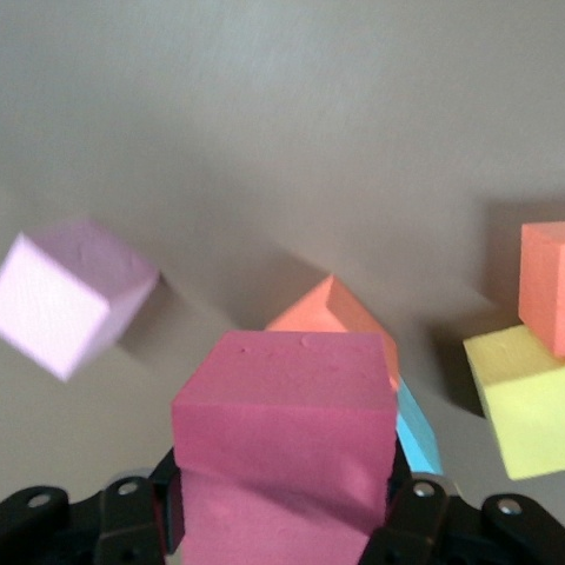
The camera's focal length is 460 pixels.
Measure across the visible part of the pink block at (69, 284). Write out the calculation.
Real size ≈ 8.9 cm
Endpoints: (22, 352), (107, 231)
Size in the image = √((107 - 22)² + (352 - 231)²) = 148 px
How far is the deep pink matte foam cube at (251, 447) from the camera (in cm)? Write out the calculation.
Real size ≈ 5.8 cm
Endpoints: (175, 447), (393, 447)
Size in the image = 393 - 175 = 218 px
Distance = focal length · real size / size in the image = 460 · 5.8 / 218 = 12.2 cm
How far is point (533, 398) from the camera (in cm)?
24.0
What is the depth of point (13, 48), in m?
0.27
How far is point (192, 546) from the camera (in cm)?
12.8
